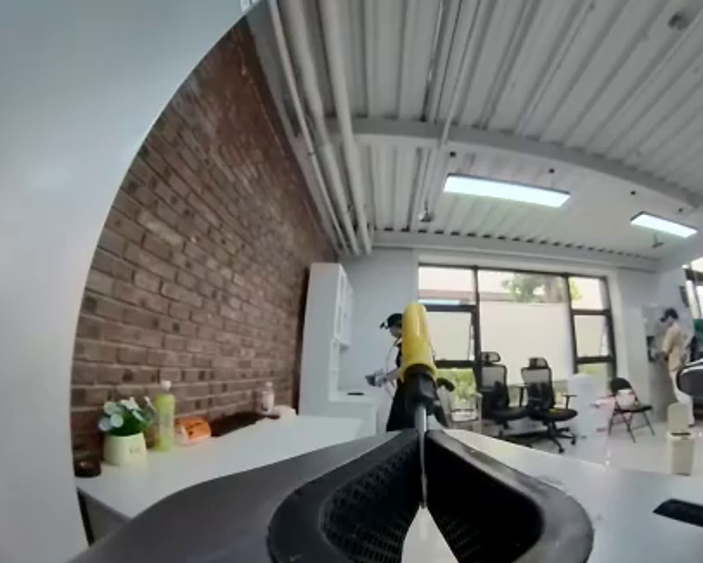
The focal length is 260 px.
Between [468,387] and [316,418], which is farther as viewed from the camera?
[468,387]

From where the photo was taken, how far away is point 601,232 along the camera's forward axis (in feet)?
8.572

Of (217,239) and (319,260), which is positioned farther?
(319,260)

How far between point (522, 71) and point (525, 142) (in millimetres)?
601

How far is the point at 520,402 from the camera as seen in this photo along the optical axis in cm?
255.4

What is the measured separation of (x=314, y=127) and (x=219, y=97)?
0.823m

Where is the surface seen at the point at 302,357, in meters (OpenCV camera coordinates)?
(-0.451, 0.667, 2.296)

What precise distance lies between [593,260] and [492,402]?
284.8cm

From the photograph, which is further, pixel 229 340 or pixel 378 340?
pixel 378 340

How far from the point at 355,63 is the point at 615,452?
4.207m

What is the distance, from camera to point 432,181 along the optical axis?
2.545 metres

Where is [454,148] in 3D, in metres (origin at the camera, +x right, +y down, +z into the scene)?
(0.760, -1.067, 1.831)

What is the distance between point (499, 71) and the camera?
1.336 m

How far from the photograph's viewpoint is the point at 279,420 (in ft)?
4.260

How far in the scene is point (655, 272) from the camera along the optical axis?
2.757 metres

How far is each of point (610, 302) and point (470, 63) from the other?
4423 millimetres

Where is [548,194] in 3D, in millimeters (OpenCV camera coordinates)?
(1665, -807, 1824)

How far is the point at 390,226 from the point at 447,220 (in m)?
0.792

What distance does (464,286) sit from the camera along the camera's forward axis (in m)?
3.652

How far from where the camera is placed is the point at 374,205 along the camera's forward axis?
3.129 metres

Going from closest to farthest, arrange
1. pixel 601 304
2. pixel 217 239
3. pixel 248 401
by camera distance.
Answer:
pixel 217 239 → pixel 248 401 → pixel 601 304

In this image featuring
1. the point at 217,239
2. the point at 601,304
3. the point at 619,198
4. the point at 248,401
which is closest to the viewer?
the point at 217,239

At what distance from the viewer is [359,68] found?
1.564m
